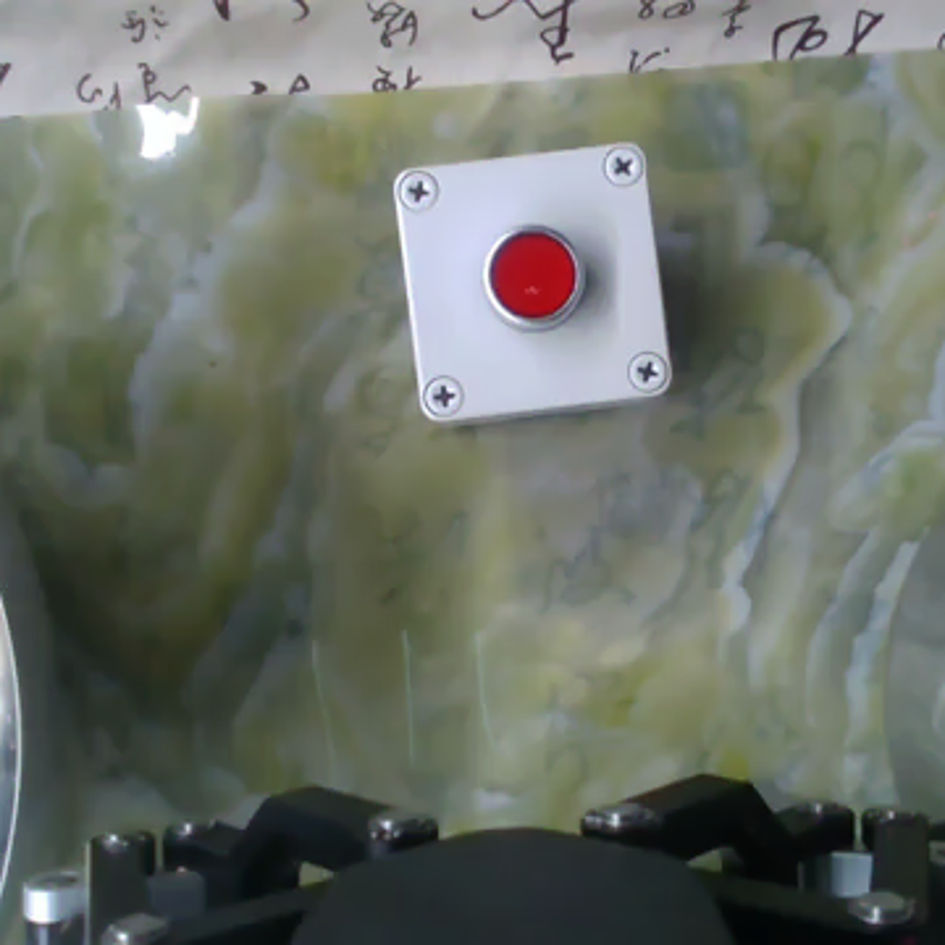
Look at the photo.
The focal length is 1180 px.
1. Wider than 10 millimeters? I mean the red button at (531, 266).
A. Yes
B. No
A
